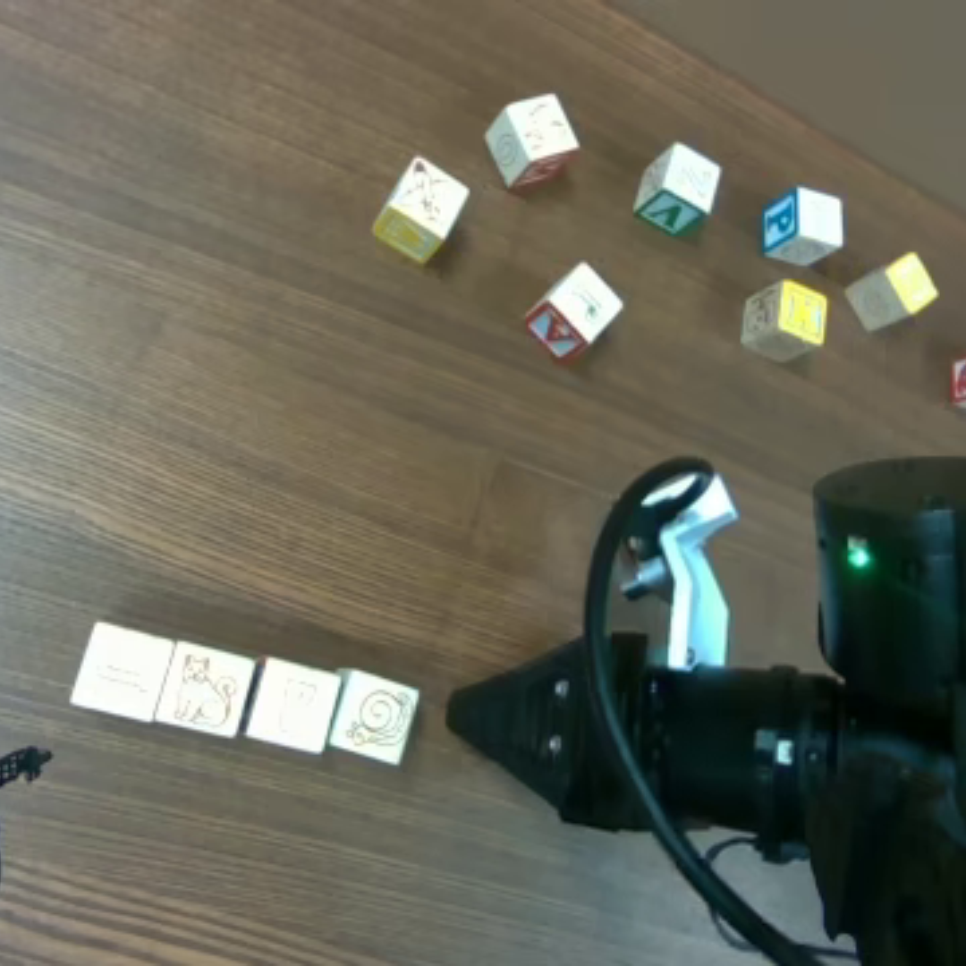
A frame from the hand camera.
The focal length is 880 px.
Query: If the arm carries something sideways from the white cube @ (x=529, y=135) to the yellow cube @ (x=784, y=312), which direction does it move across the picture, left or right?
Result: Right.
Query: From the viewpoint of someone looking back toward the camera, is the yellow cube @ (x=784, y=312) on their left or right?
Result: Left.
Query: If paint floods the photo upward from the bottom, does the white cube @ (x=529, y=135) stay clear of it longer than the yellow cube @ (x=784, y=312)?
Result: Yes.
